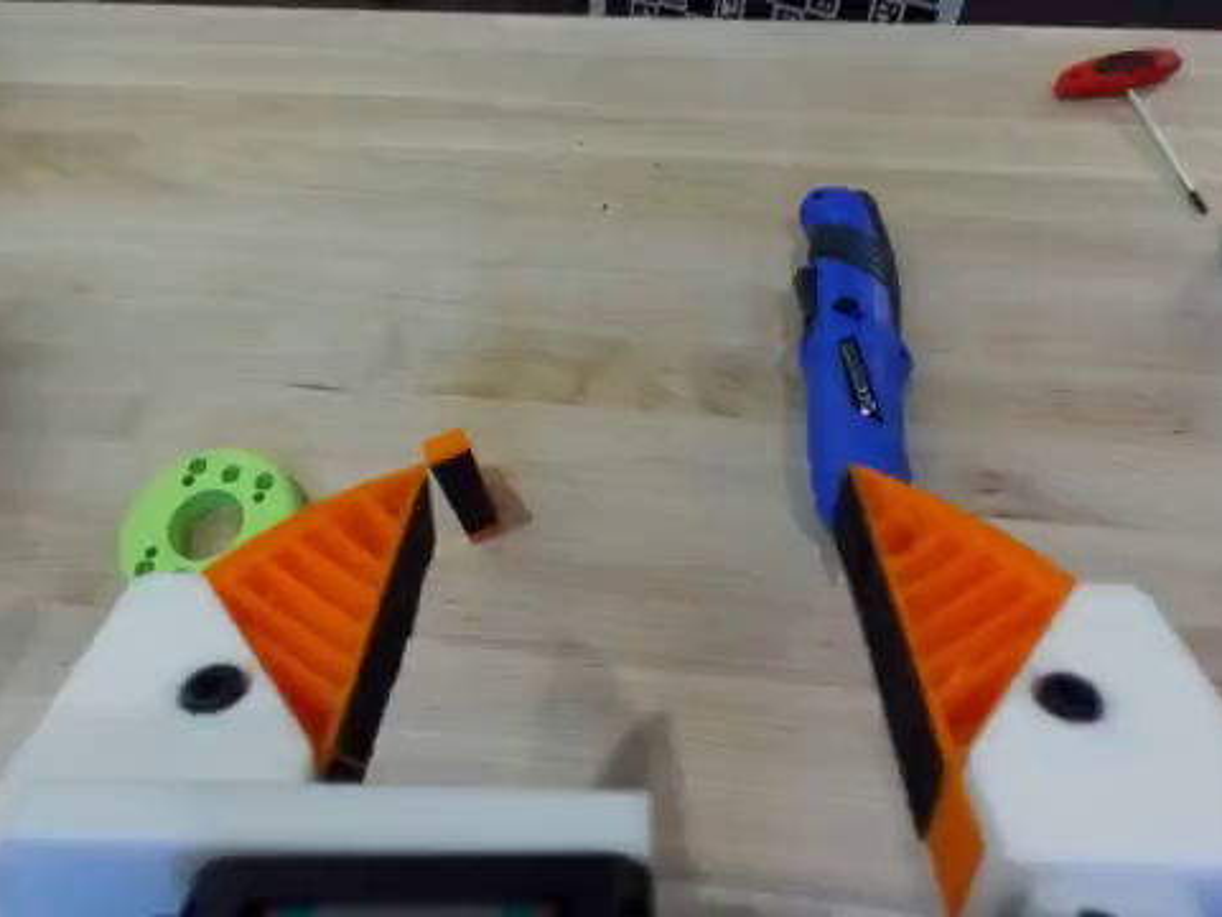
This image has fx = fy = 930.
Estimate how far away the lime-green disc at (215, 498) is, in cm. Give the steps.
Actual size ~ 8.7 cm
Opposite edges: (118, 558), (272, 464)
Size in the image = sqrt((272 - 118)**2 + (558 - 464)**2) = 180 px
Depth = focal length * actual size / size in the image = 930 * 8.7 / 180 = 44.9 cm
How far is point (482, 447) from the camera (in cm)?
50.0
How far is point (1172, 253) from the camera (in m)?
0.528
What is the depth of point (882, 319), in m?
0.474
